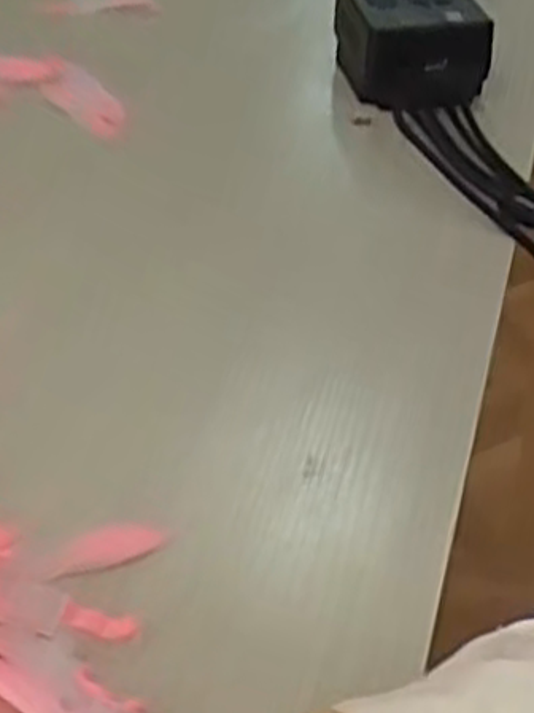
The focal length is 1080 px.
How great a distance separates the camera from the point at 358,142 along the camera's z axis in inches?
23.49

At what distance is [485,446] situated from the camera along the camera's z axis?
4.662 feet

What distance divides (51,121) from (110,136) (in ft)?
0.132

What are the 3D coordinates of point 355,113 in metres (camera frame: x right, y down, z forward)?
(0.051, -0.140, 0.625)

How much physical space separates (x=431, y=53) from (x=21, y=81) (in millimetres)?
235

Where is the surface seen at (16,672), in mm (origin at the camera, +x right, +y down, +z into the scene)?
(-73, 93, 323)

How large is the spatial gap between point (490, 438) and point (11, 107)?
3.096 ft

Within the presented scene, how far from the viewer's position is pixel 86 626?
343mm

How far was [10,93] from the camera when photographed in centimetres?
63.5

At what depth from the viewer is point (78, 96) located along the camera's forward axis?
625 millimetres

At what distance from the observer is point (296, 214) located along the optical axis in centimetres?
60.6

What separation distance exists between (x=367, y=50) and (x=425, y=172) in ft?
0.305

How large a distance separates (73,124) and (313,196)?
138 mm

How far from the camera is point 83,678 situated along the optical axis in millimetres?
323

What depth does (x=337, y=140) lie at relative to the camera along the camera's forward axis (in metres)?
0.611

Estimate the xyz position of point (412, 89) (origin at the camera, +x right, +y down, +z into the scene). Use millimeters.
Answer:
(83, -152, 617)

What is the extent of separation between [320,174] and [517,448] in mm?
875

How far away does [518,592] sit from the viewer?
44.86 inches
